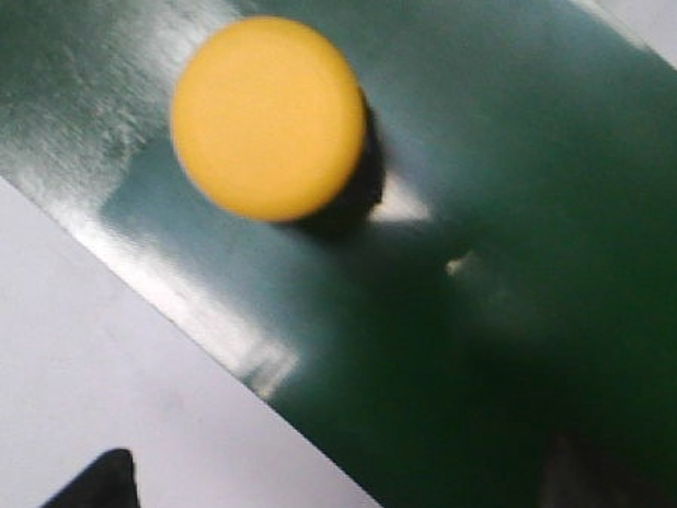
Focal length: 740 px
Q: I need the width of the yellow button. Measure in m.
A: Roughly 0.032m.
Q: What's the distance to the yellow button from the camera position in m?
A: Roughly 0.119m.
